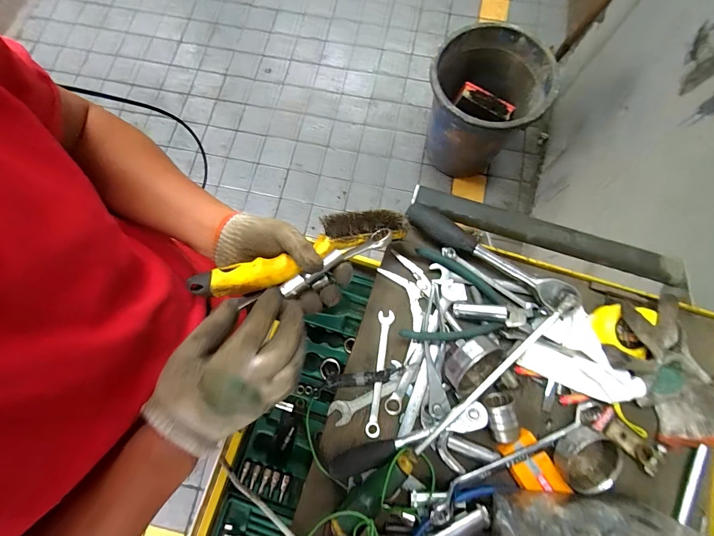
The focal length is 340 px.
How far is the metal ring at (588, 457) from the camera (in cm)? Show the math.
Opposite edges: (553, 460), (623, 460)
True span across the line of sight ≈ 7.9 cm
Apparent span = 623 − 553 = 70 px
Depth = focal length × true span ÷ apparent span = 340 × 7.9 ÷ 70 = 38.4 cm
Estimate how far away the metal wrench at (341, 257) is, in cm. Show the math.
Opposite edges: (283, 296), (389, 229)
True span across the line of sight ≈ 14.1 cm
Apparent span = √((389 − 283)² + (296 − 229)²) = 125 px
Depth = focal length × true span ÷ apparent span = 340 × 14.1 ÷ 125 = 38.4 cm
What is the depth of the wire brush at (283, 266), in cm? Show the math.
Opposite edges: (192, 293), (399, 213)
True span across the line of sight ≈ 24.8 cm
Apparent span = √((399 − 192)² + (293 − 213)²) = 222 px
Depth = focal length × true span ÷ apparent span = 340 × 24.8 ÷ 222 = 38.0 cm
